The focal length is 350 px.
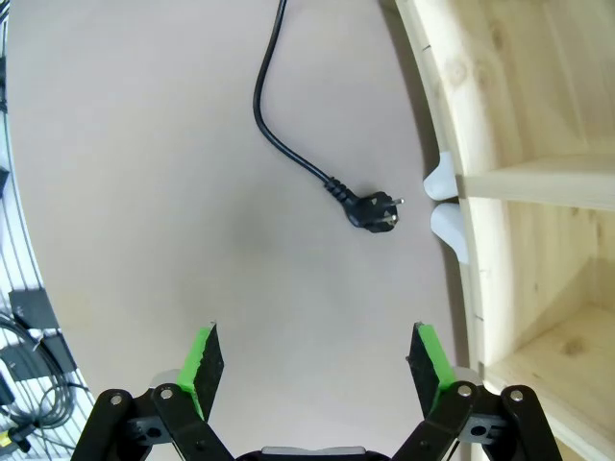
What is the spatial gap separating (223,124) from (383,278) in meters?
0.207

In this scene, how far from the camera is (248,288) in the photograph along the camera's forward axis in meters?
0.308

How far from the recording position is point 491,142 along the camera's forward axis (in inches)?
10.35

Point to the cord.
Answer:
(280,145)

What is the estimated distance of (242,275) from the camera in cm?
30.6

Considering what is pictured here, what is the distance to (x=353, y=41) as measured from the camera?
29.7cm

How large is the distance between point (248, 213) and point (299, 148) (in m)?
0.073

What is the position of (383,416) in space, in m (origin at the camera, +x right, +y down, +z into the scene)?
(0.082, 0.204, 0.357)

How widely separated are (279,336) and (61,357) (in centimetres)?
35.6

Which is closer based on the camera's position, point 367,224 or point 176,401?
point 176,401

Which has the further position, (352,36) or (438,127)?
(352,36)

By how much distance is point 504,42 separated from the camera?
256 mm

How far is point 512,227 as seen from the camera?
0.282 metres

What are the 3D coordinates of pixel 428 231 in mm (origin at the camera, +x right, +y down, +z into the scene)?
(116, -6, 335)

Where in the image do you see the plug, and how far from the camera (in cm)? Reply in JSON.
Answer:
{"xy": [375, 212], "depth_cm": 28.9}

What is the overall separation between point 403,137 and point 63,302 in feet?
1.207

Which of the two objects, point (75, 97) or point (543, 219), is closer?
point (75, 97)

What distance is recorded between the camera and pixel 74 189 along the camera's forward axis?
0.875 feet

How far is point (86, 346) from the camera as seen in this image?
0.285 metres
